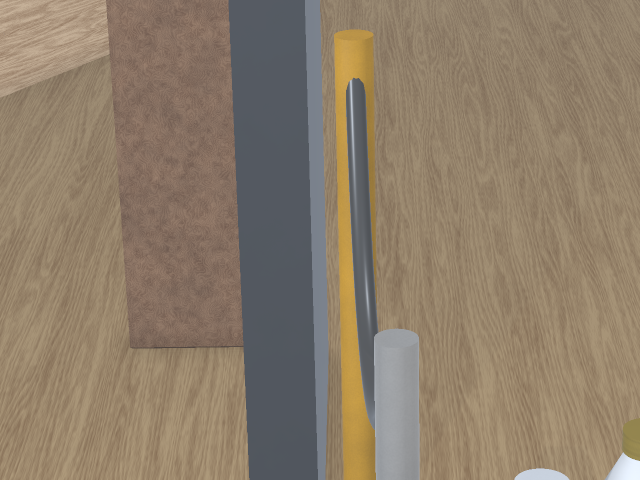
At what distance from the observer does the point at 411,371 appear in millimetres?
662

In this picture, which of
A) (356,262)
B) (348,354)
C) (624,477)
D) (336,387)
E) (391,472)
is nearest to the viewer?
(391,472)

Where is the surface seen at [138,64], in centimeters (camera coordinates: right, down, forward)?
(-28.5, -27.5, 289.3)

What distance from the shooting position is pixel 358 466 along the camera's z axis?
3.149 feet

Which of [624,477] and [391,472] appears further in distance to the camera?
[624,477]

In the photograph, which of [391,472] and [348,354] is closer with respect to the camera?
[391,472]

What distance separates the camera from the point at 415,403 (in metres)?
0.67

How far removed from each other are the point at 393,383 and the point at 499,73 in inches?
151.42

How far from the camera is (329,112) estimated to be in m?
4.21

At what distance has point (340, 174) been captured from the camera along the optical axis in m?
0.90

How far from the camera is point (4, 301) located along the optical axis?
3278mm

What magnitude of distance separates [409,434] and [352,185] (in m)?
0.23

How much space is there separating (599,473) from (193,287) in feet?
2.50

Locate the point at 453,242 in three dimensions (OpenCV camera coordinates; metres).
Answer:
(0.252, 0.005, 3.481)

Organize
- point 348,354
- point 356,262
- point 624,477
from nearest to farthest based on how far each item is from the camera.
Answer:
point 356,262 → point 348,354 → point 624,477

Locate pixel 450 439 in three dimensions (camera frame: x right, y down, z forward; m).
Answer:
(0.196, 0.300, 2.768)

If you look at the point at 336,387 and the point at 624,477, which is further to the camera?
the point at 336,387

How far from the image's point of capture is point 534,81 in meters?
4.39

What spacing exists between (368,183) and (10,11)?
3.58m

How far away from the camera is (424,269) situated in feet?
11.04

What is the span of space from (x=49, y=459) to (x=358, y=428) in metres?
1.85

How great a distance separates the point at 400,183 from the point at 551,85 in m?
0.74

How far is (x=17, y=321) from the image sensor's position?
319.7 cm
